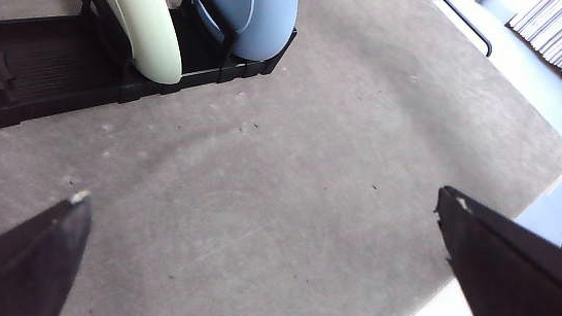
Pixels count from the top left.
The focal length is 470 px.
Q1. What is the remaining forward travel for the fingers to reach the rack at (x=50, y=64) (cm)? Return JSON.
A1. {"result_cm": 35.4}

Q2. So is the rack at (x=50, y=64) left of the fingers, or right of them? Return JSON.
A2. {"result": "left"}

